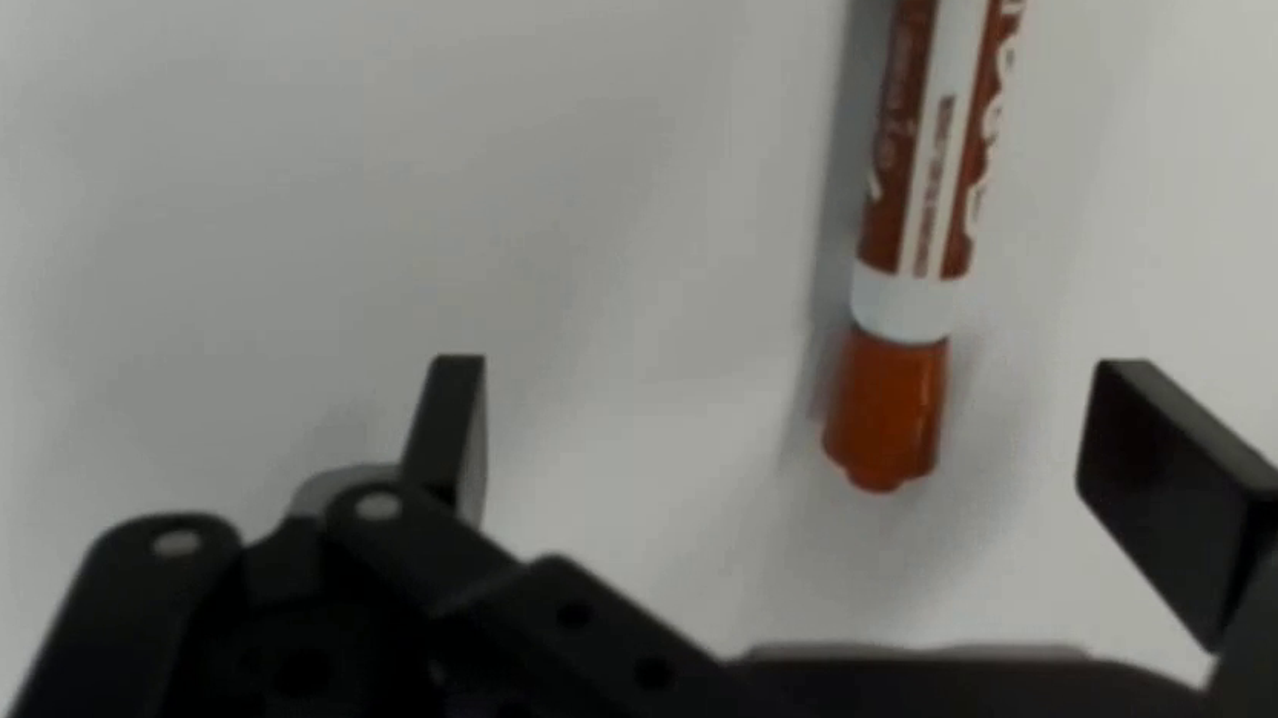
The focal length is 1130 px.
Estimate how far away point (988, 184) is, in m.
0.17
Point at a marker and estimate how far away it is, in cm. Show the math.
Pixel: (948, 55)
Opposite edges: (879, 90), (1000, 109)
Apparent span = sqrt((1000 - 879)^2 + (109 - 90)^2) = 122 px
Real span ≈ 1.7 cm
Distance from the camera = focal length * real span / apparent span = 1130 * 1.7 / 122 = 15.7 cm
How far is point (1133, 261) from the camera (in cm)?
17.7
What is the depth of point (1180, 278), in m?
0.18
